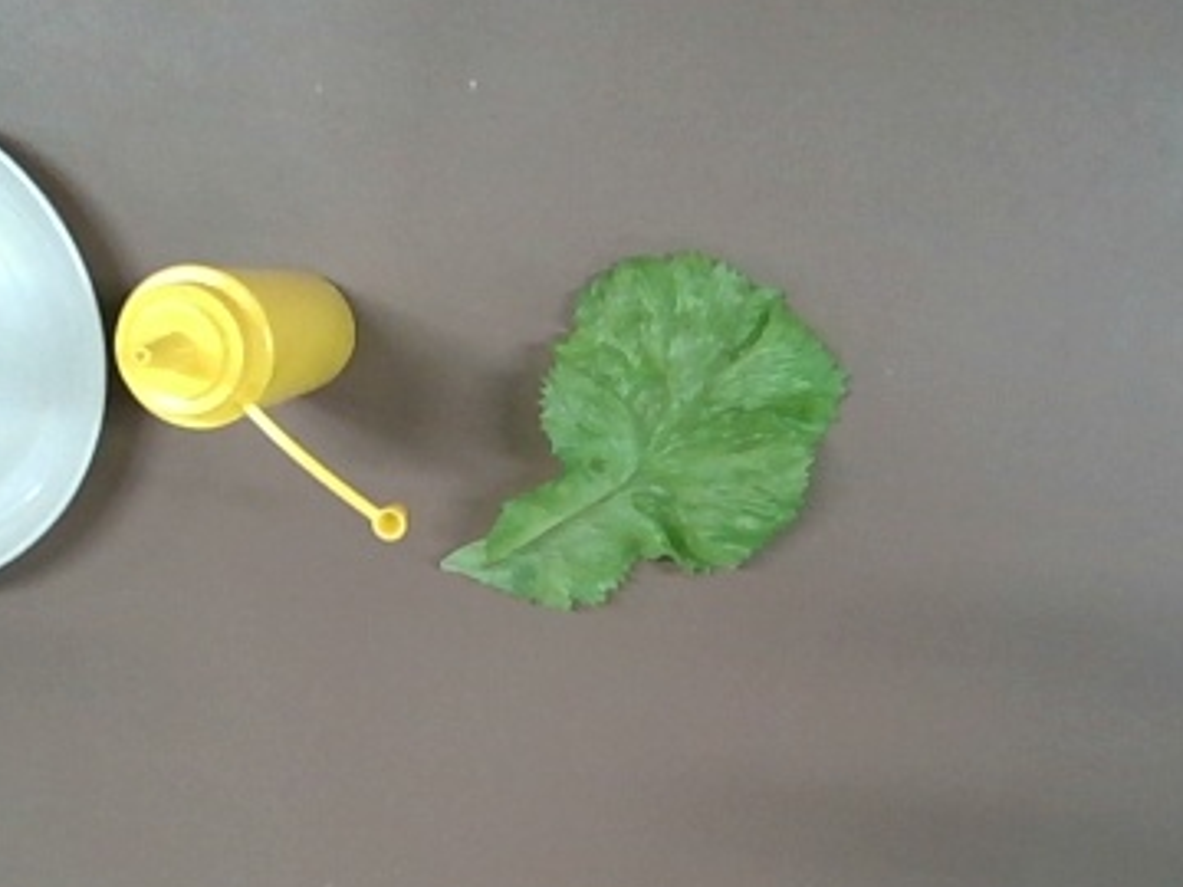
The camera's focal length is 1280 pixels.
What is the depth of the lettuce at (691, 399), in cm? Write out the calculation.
Physical size: about 14.4 cm
Endpoints: (587, 605), (752, 279)
Apparent size = sqrt((752 - 587)^2 + (605 - 279)^2) = 365 px
Depth = focal length * physical size / apparent size = 1280 * 14.4 / 365 = 50.5 cm
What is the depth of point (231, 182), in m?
0.495
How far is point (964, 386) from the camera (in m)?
0.498
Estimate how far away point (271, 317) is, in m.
0.391
